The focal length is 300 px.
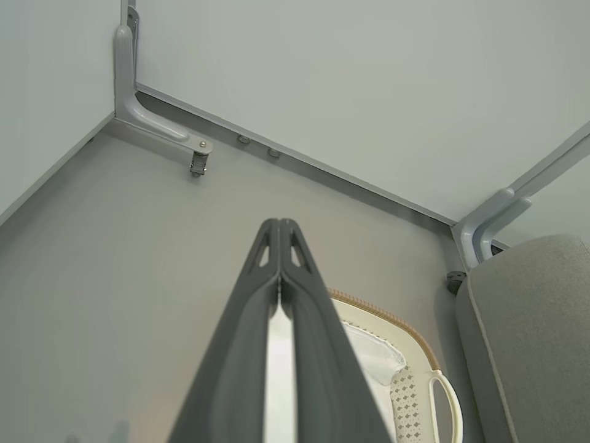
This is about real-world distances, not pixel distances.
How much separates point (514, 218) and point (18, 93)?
107.3cm

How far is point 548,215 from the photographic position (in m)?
0.840

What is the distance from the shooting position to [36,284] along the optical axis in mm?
415

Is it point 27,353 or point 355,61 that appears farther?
point 355,61

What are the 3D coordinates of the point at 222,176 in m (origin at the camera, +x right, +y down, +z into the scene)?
(-0.172, -0.108, 0.705)

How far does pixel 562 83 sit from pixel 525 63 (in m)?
0.095

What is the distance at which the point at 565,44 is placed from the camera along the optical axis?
54.2 centimetres

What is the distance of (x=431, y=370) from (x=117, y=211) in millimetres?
588

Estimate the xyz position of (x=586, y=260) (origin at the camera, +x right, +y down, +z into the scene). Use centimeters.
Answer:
(48.0, 6.4, 51.4)

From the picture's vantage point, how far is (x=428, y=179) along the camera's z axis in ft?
2.580

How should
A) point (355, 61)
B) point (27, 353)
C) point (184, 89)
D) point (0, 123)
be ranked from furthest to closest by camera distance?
1. point (184, 89)
2. point (355, 61)
3. point (27, 353)
4. point (0, 123)

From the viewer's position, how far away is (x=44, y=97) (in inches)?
14.26

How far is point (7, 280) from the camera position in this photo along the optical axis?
0.401 m

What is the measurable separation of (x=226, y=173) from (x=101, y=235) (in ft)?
1.019

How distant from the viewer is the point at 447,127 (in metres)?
0.680

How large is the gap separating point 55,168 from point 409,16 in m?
0.662

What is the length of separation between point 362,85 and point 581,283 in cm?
50.8

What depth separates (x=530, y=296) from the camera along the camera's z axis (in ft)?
1.786

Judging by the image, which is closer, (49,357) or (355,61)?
(49,357)

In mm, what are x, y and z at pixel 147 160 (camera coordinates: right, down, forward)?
(-326, -136, 638)

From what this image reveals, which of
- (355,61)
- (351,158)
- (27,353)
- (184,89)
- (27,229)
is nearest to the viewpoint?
(27,353)

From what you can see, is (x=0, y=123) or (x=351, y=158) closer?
(x=0, y=123)

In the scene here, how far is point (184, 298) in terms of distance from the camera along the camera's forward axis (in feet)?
1.655
